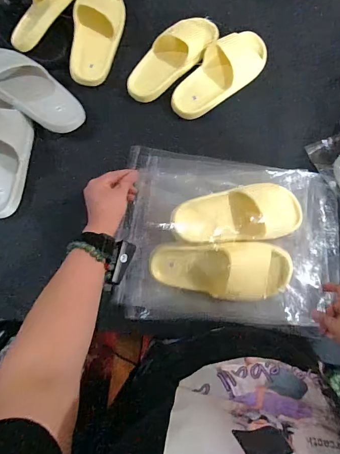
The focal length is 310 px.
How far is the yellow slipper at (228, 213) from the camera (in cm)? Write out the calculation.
Edge pixels: (171, 217), (302, 210)
Actual span parallel to the image plane ≈ 23.3 cm
Span in pixels = sqrt((302 - 171)^2 + (217 - 210)^2) = 131 px
Depth = focal length * actual span / span in pixels = 310 * 23.3 / 131 = 55.1 cm
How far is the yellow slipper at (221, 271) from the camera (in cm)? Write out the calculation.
Edge pixels: (149, 269), (293, 269)
Actual span parallel to the image plane ≈ 26.0 cm
Span in pixels = 293 - 149 = 144 px
Depth = focal length * actual span / span in pixels = 310 * 26.0 / 144 = 56.0 cm
